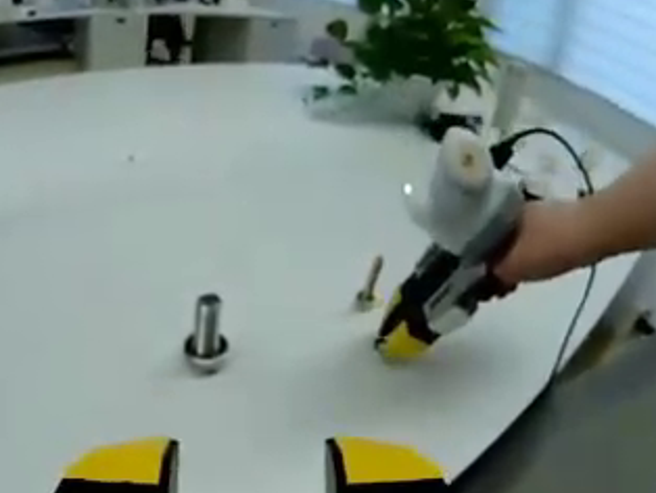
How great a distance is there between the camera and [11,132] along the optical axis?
613 mm

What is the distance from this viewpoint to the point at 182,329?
364 mm

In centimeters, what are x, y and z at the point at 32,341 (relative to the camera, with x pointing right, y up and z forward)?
(-24.3, -8.2, 30.4)

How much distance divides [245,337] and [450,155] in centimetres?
22.7

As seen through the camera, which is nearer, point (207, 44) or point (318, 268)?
point (318, 268)

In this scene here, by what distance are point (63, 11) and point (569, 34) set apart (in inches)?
122.60

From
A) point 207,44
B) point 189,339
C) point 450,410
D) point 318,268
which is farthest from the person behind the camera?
point 207,44

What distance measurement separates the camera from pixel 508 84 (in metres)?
1.134

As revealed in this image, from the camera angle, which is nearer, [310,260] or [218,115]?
[310,260]

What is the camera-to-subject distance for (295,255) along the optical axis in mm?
490

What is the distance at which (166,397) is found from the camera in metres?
0.303

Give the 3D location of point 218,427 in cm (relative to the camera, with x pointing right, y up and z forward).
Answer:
(-7.6, -13.2, 29.5)

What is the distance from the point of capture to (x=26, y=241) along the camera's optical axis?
40.2cm

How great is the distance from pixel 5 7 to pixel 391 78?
8.216 feet

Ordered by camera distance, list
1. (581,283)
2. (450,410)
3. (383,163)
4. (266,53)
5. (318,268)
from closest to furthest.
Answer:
(450,410) → (318,268) → (581,283) → (383,163) → (266,53)

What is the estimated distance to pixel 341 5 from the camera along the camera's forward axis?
326.1cm

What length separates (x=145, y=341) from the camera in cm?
34.1

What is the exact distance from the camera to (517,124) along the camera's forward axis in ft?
4.006

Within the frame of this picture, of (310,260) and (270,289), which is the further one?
(310,260)

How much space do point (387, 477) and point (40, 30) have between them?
16.834ft

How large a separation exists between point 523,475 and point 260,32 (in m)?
3.517

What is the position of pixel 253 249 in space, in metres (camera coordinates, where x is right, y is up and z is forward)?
(-0.081, -0.003, 0.484)

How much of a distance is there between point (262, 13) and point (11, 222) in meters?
3.174
